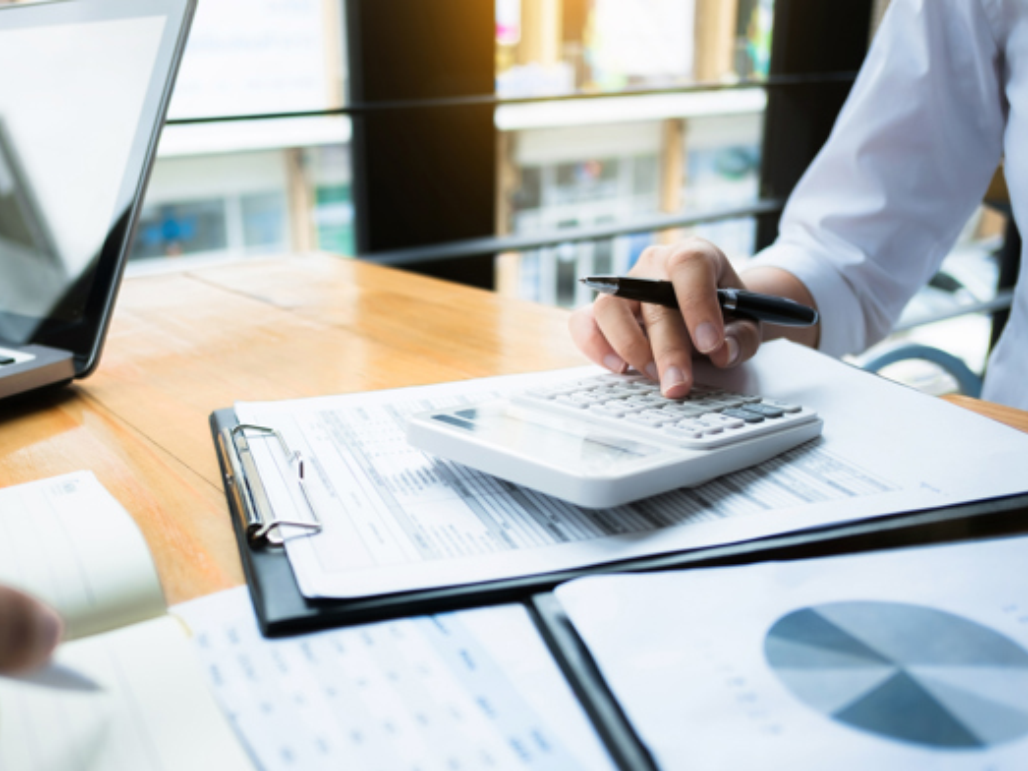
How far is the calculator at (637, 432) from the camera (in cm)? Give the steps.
Edges: (407, 430), (821, 419)
True span ≈ 17.3 cm
Span in the image = √((821 - 407)² + (430 - 419)²) = 414 px
Focal length ≈ 1010 px
Depth = focal length × true span / span in the image = 1010 × 17.3 / 414 = 42.2 cm
